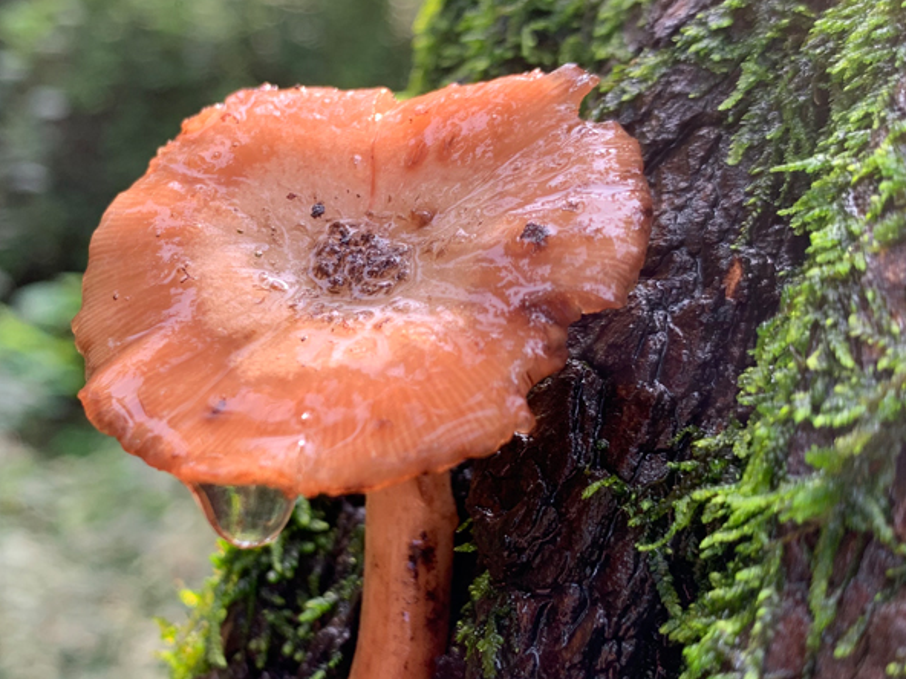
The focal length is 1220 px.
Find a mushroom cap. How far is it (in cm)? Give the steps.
Pixel: (355, 280)
Opposite edges: (89, 376), (640, 175)
Span in pixels = √((640 - 89)² + (376 - 175)²) = 587 px
Actual span ≈ 4.1 cm
Depth = focal length × actual span / span in pixels = 1220 × 4.1 / 587 = 8.5 cm
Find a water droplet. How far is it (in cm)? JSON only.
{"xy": [245, 511], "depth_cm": 8.1}
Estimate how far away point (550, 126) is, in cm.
8.7
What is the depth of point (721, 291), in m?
0.084
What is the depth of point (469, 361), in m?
0.076
